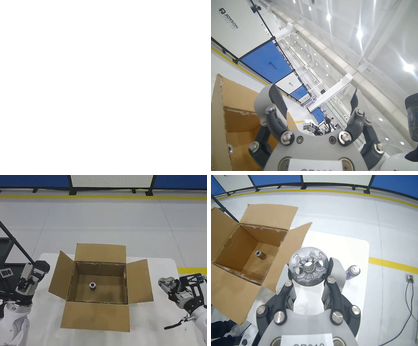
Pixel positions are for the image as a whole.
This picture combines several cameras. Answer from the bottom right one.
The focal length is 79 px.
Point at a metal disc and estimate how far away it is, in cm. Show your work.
Position in the image: (308, 268)
Opposite edges: (302, 285), (313, 247)
Apparent size = √((313 − 302)² + (285 − 247)²) = 40 px
Physical size ≈ 5.4 cm
Distance = focal length × physical size / apparent size = 79 × 5.4 / 40 = 10.7 cm
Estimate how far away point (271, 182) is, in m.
1.966
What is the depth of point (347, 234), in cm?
123.4
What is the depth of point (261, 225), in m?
0.343
